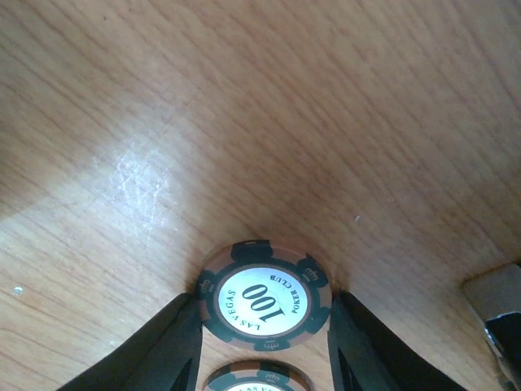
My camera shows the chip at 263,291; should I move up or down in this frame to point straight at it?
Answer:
Up, in the image.
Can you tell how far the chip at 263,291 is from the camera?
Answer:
I'd say 8.8 cm.
